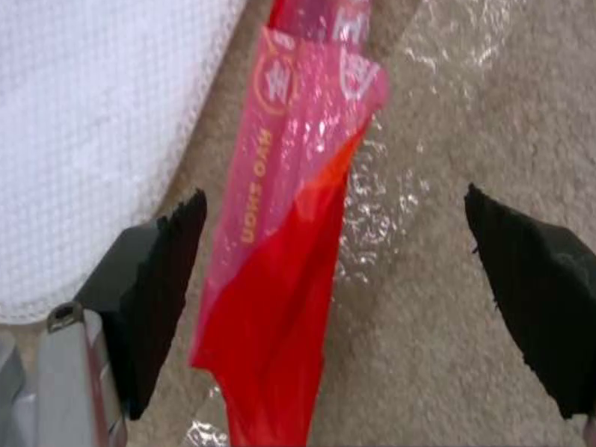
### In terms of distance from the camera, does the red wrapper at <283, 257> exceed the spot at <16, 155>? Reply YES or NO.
NO

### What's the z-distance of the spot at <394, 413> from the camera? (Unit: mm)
162 mm

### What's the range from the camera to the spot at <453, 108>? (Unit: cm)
16.8 cm

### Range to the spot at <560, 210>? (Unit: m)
0.167 m

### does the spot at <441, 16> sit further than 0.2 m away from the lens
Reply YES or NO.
NO

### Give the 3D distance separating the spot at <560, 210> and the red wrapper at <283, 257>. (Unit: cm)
13.4 cm

